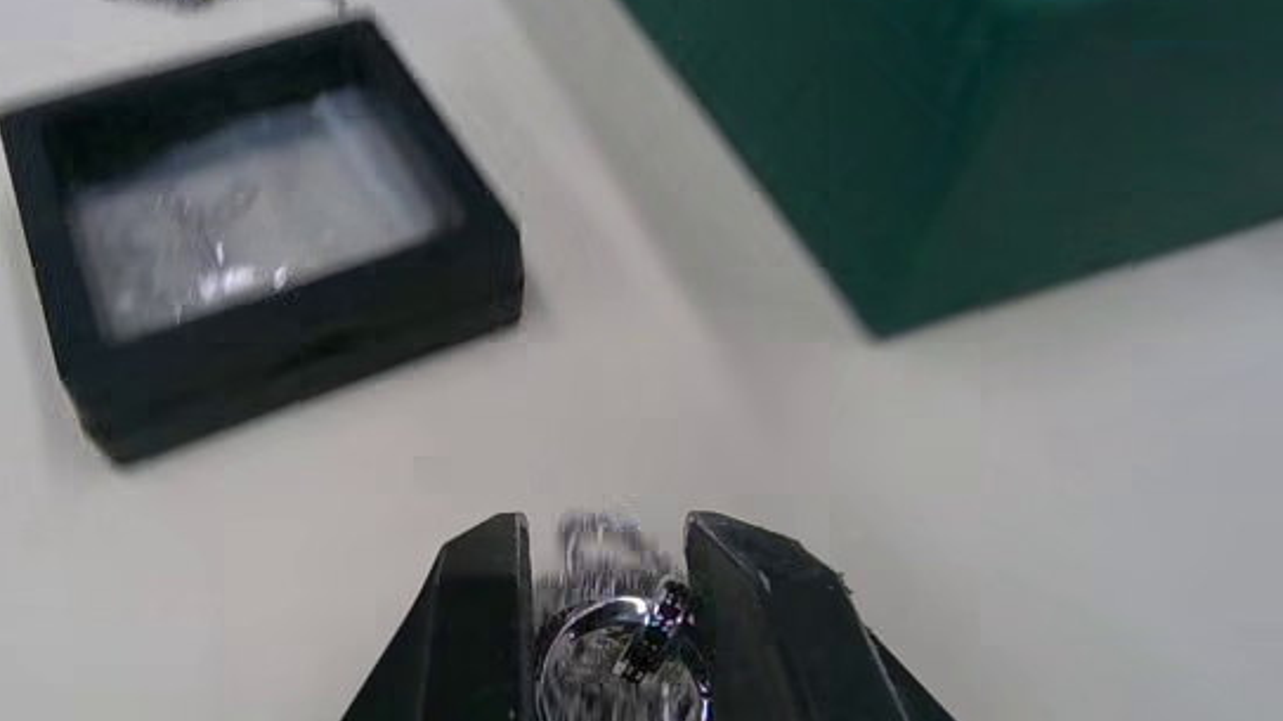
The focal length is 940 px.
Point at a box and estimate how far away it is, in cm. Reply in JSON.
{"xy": [261, 225], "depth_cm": 15.7}
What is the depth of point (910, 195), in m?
0.13
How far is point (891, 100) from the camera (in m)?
0.13
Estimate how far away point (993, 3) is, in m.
0.11
